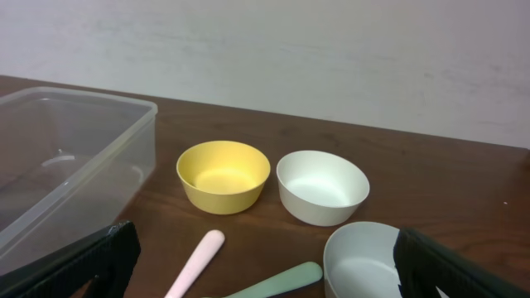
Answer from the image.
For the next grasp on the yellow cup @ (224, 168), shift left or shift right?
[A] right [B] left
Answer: B
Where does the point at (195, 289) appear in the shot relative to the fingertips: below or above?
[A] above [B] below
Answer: B
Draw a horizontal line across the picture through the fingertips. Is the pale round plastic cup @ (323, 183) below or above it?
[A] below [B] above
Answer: B
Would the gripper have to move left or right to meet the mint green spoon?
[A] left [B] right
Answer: B
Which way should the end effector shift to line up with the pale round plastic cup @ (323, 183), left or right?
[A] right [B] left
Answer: A
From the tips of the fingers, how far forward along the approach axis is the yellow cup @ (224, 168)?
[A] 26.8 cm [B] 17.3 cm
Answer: A
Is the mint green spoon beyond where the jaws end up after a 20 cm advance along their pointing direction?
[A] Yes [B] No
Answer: B
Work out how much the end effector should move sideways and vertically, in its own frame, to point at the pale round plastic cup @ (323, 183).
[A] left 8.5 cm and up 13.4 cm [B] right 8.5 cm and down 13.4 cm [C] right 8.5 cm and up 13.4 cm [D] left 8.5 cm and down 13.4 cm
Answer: B
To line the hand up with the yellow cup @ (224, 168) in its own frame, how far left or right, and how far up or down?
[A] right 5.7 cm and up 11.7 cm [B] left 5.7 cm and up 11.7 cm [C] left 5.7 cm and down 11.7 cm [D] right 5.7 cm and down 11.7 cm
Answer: C
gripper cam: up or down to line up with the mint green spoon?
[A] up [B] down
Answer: B
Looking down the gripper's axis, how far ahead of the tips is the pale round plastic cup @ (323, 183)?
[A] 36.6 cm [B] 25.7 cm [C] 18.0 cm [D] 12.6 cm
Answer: B
